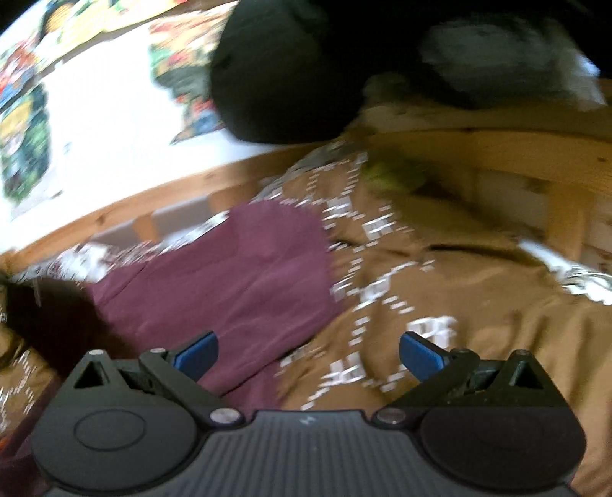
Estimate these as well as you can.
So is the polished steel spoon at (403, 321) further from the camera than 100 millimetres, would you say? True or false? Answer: I don't see the polished steel spoon anywhere in the frame.
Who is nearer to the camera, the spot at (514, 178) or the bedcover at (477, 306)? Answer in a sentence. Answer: I'd say the bedcover at (477, 306).
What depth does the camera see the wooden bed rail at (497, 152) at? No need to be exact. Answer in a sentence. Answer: I'd say 286 millimetres.
